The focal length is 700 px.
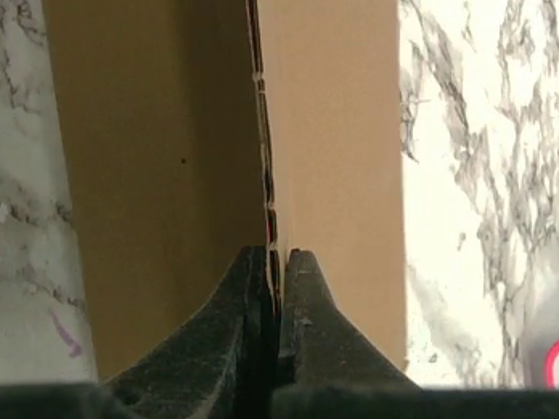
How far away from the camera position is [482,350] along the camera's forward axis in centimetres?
48.8

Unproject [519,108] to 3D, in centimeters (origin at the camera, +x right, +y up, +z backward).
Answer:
(17.2, 7.2, -48.8)

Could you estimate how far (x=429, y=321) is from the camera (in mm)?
453

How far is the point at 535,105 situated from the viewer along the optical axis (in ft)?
1.638

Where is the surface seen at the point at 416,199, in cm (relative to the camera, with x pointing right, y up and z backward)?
(8.6, 0.6, -43.3)

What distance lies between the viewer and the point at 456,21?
44.1 cm

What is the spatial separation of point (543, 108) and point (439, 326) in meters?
0.182

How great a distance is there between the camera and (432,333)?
1.495 ft

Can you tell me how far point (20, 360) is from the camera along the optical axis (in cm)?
30.3

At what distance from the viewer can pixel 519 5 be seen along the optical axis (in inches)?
18.76

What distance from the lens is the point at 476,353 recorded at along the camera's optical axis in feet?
1.592

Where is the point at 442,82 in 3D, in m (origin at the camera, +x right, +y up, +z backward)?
(0.104, 0.081, -0.438)

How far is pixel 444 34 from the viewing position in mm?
434
